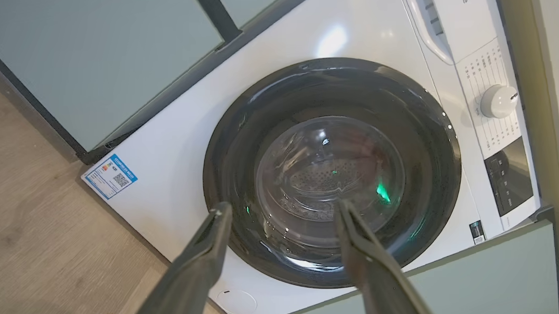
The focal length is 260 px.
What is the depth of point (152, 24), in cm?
40.9
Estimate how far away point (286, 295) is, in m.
0.681
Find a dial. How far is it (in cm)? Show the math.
Position in the image: (498, 101)
Opposite edges: (479, 99), (516, 103)
Span in pixels = √((516 − 479)² + (103 − 99)²) = 37 px
True span ≈ 6.1 cm
Depth = focal length × true span ÷ span in pixels = 260 × 6.1 ÷ 37 = 42.9 cm
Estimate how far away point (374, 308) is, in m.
0.069
